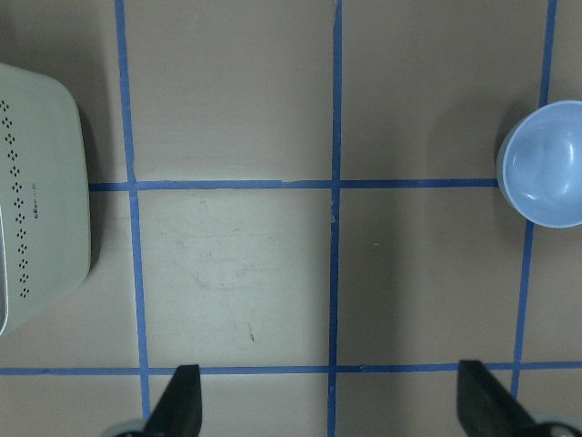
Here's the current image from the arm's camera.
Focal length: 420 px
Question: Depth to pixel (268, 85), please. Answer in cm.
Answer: 48.5 cm

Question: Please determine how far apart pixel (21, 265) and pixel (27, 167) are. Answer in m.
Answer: 0.086 m

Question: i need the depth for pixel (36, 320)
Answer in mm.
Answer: 527 mm

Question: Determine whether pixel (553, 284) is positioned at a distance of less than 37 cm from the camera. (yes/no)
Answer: no

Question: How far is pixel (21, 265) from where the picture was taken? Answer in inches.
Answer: 14.3 in

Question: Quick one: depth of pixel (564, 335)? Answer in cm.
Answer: 54.4 cm

